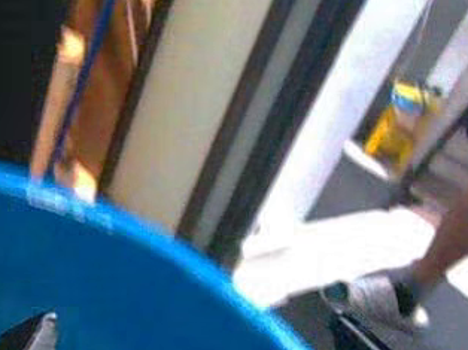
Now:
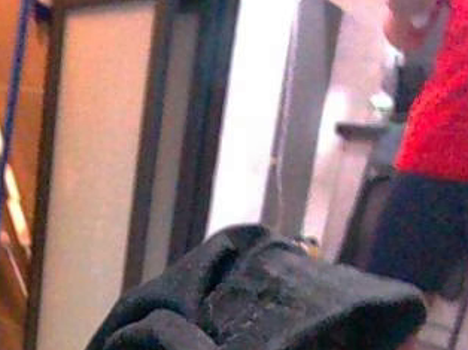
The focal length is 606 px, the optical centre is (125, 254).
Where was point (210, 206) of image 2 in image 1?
[364, 1]
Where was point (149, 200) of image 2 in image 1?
out of view
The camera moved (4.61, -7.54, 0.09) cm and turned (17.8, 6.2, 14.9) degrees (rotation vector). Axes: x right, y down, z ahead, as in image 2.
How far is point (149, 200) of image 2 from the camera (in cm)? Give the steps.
Same point in image 1: out of view, so can't triangulate
Depth by eye ≈ 101.7 cm
